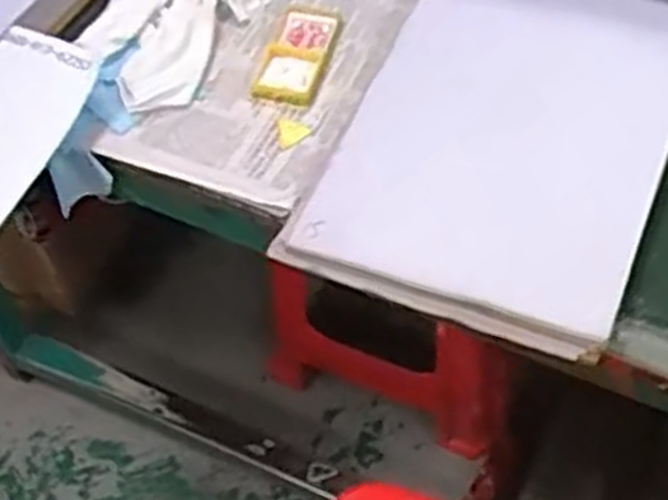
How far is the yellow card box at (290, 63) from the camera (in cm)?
91.2
